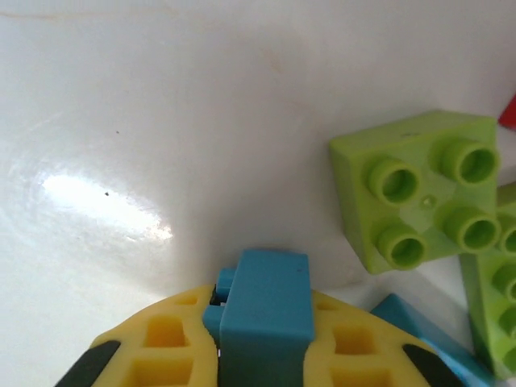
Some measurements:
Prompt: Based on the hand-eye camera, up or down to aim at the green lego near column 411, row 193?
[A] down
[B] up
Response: [B] up

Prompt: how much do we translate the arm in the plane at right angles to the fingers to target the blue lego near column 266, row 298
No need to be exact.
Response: Right by 1 mm, up by 19 mm

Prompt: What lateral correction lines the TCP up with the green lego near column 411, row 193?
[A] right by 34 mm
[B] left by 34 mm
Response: [A] right by 34 mm

